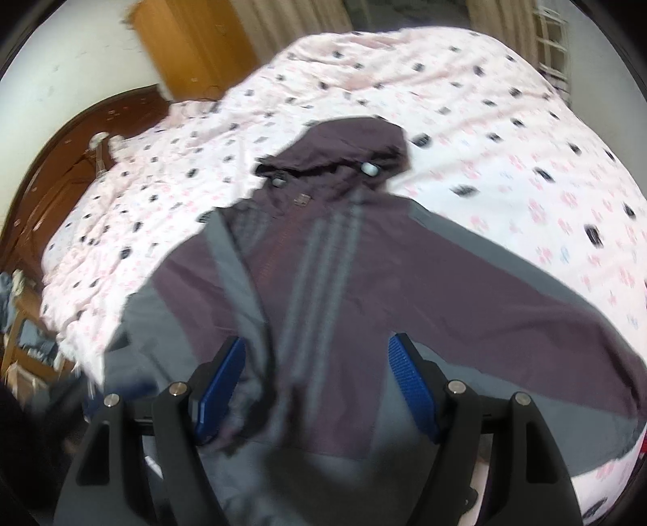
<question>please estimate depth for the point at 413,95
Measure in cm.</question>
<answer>42.0 cm</answer>
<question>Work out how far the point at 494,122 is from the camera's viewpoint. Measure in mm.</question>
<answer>300 mm</answer>
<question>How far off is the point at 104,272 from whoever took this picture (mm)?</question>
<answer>414 mm</answer>
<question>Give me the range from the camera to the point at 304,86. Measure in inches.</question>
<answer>24.4 in</answer>
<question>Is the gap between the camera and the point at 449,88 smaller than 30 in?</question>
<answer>Yes</answer>
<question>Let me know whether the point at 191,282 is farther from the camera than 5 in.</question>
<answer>Yes</answer>
